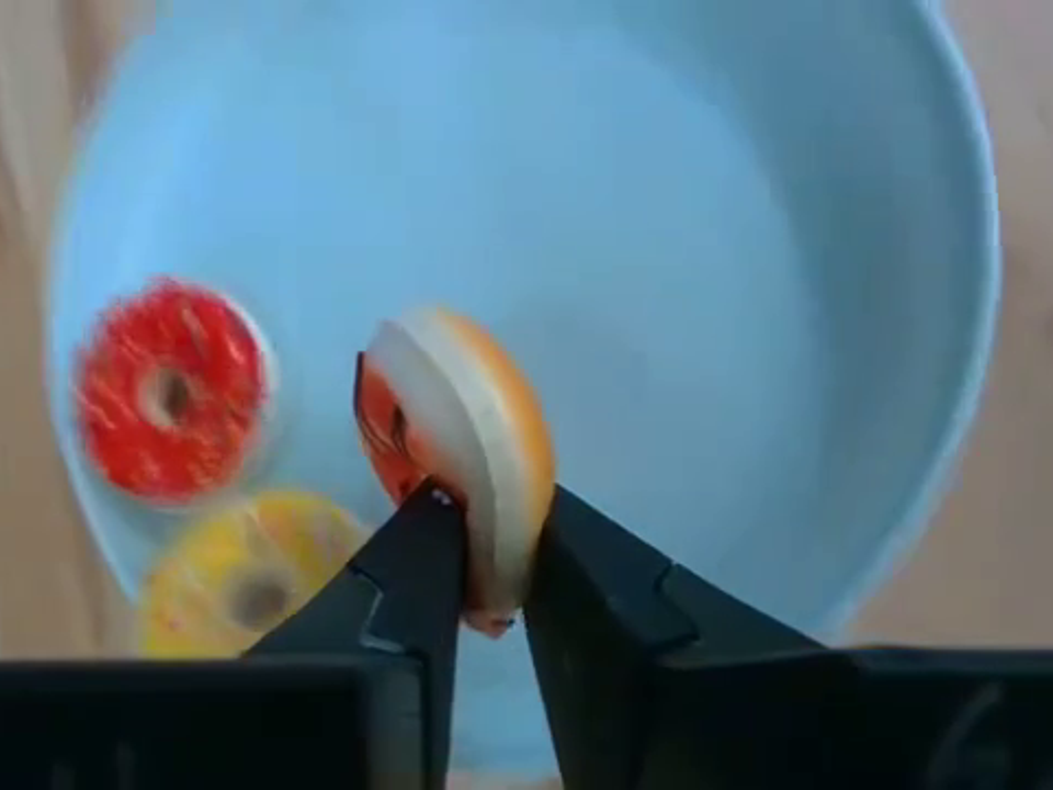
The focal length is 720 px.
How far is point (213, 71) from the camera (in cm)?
17.1
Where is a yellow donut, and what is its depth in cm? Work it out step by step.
Position in the image: (244, 576)
Opposite edges: (138, 648), (331, 502)
Size in the image = √((331 - 138)² + (648 - 502)²) = 242 px
Real size ≈ 4.3 cm
Depth = focal length × real size / size in the image = 720 × 4.3 / 242 = 12.8 cm
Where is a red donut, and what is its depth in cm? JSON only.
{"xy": [174, 389], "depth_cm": 15.4}
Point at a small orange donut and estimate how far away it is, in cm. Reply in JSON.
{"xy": [470, 475], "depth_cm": 9.0}
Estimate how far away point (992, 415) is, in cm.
11.6
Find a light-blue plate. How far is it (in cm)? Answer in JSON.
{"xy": [766, 242], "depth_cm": 12.8}
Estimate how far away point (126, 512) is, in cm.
16.1
